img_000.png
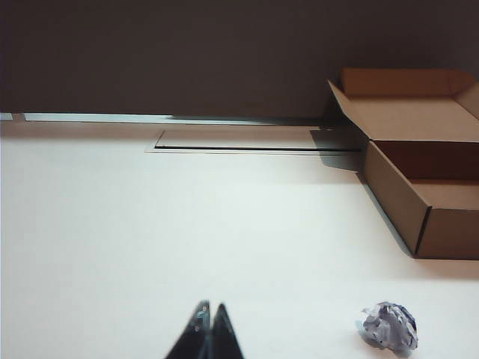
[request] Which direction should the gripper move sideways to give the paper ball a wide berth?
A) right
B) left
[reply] B) left
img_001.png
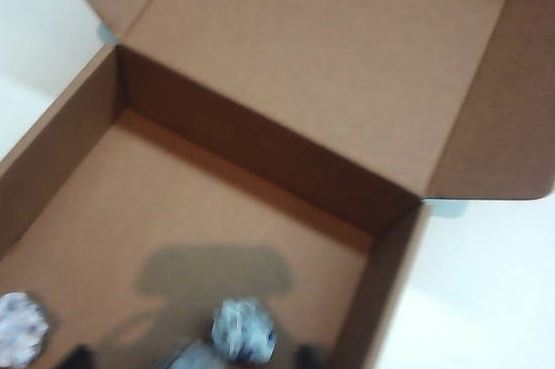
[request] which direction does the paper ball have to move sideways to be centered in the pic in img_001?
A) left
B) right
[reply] B) right
